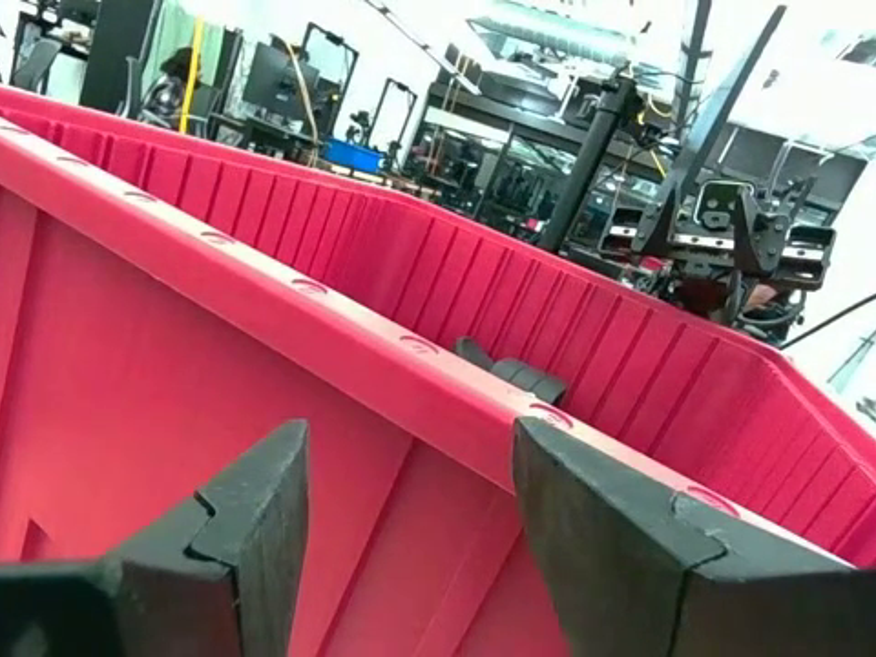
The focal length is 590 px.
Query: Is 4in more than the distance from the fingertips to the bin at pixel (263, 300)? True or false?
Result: true
